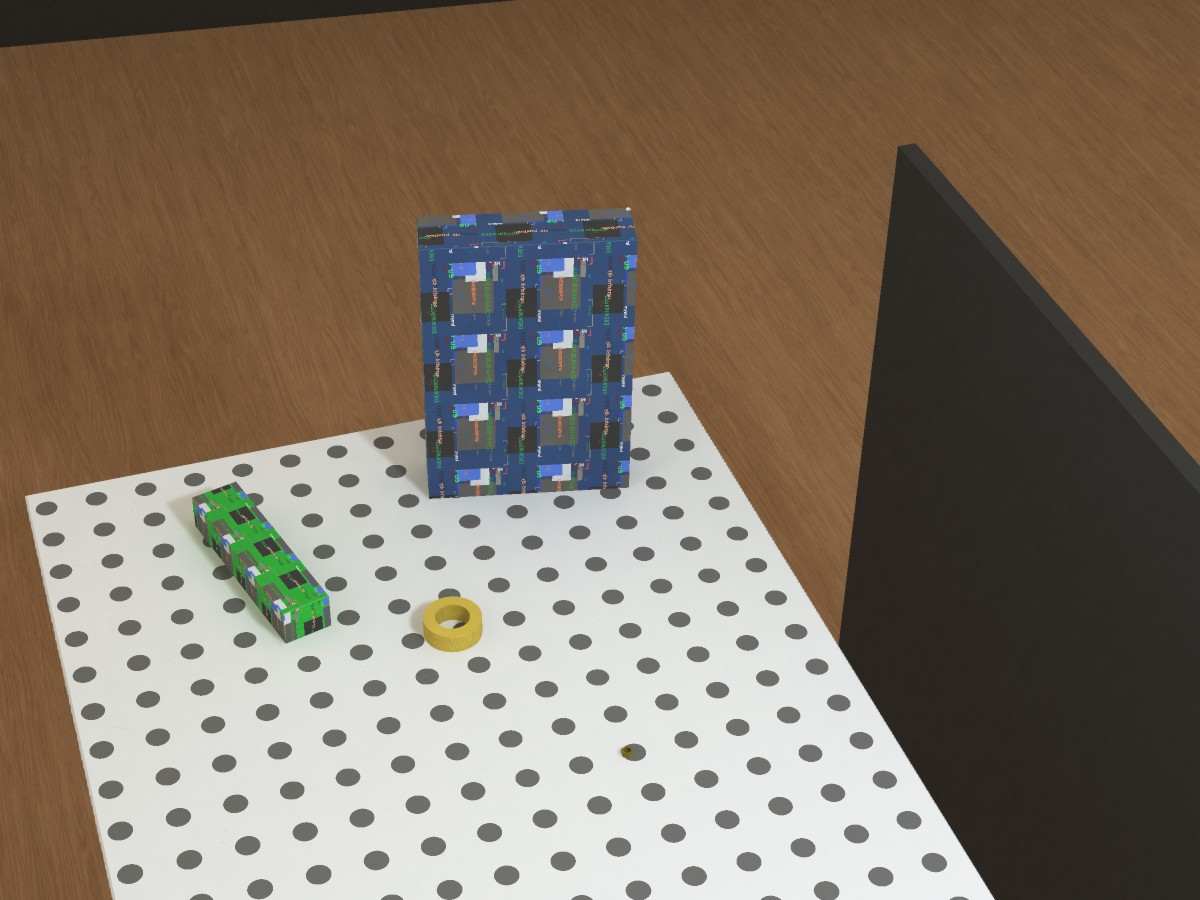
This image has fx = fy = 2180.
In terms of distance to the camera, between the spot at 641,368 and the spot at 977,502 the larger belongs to the spot at 641,368.
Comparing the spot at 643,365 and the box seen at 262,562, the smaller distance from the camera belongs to the box seen at 262,562.
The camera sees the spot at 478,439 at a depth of 7 ft.
